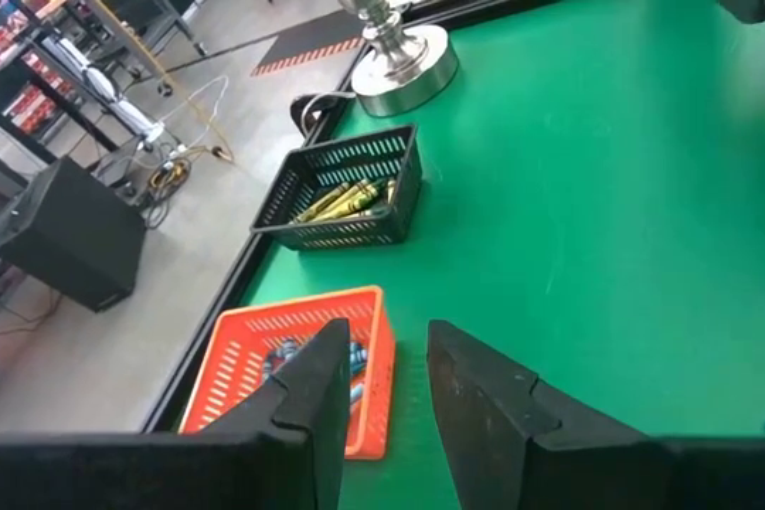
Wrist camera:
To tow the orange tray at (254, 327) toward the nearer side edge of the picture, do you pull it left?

Yes.

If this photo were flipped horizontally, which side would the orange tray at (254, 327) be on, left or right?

Right.

